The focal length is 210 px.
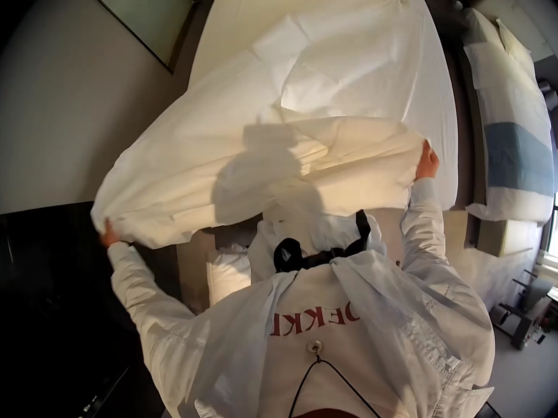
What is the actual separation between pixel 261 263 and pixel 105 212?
47.7cm

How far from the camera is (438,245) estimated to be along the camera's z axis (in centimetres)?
34.3

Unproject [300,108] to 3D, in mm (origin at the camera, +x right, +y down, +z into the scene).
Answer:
(70, -349, 681)

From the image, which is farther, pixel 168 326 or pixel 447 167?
pixel 447 167

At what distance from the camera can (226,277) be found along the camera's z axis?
2.806ft

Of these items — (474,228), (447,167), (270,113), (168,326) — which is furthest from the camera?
(474,228)

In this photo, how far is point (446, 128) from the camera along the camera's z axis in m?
0.737

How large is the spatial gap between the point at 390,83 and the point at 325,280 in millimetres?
861

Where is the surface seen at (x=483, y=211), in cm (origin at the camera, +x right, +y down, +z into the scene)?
(142.4, 2.6, 97.5)

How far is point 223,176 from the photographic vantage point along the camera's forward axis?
1.757 feet

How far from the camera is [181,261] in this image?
4.773 feet

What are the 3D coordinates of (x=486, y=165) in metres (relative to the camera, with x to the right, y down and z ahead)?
(1.523, -0.314, 0.984)

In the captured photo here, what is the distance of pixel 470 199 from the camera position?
129.4 cm

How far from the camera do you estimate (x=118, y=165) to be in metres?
0.498

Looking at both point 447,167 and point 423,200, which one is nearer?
point 423,200

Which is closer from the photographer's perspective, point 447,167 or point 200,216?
point 200,216

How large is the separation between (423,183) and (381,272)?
0.272 m

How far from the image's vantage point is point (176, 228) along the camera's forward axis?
0.588m

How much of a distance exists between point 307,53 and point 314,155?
0.485m

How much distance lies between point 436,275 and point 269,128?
1.970 feet

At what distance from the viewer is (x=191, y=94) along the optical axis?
59.9 centimetres

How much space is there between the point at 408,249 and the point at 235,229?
1.123 m

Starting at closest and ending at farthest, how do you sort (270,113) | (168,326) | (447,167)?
(168,326)
(270,113)
(447,167)
